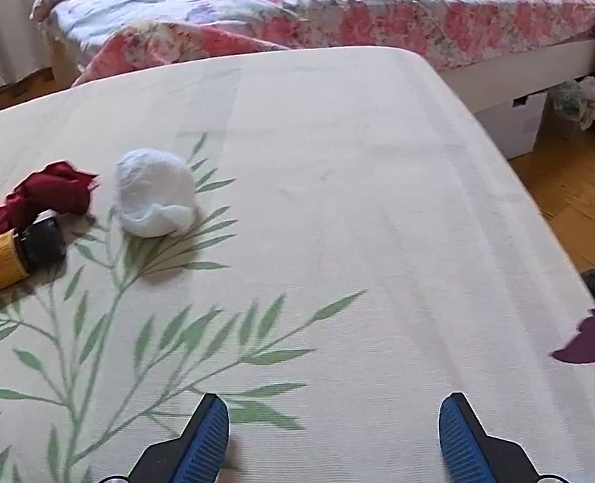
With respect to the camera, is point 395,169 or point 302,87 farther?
point 302,87

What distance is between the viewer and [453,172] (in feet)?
0.684

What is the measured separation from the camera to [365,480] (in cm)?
10.7

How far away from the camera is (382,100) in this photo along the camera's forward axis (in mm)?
271

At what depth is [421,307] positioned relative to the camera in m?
0.150

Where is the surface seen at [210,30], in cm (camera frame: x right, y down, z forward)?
(-11.7, -27.8, 52.4)

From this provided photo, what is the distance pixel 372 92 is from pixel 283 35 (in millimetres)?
419

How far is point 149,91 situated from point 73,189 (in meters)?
0.159

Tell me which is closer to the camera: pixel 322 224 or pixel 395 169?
pixel 322 224

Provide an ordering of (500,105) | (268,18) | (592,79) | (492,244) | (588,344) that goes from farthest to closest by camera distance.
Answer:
(592,79) → (500,105) → (268,18) → (492,244) → (588,344)

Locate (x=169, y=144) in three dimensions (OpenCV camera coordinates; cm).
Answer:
(-7.6, -5.9, 25.2)

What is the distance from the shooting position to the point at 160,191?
6.68 inches

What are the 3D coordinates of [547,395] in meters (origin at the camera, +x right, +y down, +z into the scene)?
(0.080, 0.048, 0.118)

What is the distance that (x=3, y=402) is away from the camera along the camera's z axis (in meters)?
0.131

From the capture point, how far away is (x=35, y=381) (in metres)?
0.138

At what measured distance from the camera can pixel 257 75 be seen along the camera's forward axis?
12.48 inches

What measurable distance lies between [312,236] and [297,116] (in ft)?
0.360

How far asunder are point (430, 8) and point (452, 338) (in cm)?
82.5

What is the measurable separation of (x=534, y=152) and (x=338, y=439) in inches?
59.92

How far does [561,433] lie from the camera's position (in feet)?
0.355

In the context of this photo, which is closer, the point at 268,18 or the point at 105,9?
the point at 268,18

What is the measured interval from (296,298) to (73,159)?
0.626 ft

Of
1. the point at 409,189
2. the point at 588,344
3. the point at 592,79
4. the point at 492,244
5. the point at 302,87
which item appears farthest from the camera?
the point at 592,79
